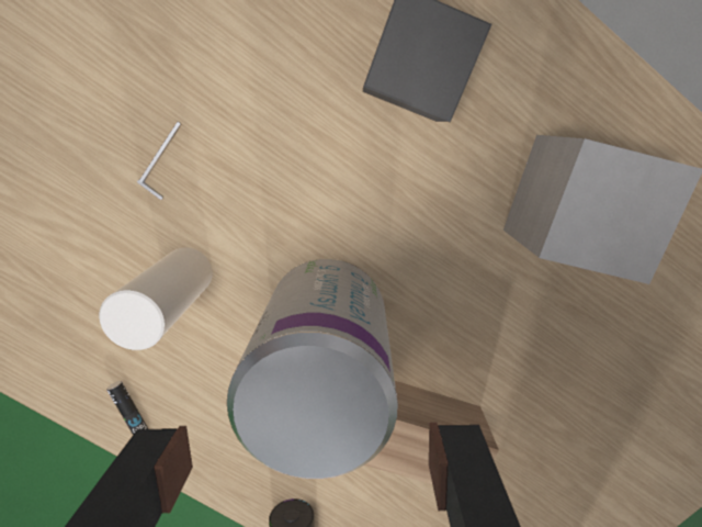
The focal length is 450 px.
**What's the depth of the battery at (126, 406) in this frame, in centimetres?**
31.0 cm

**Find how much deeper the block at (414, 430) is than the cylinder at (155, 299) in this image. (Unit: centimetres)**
5.5 cm

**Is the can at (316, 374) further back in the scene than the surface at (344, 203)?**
no

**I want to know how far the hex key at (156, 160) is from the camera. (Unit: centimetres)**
26.6 cm

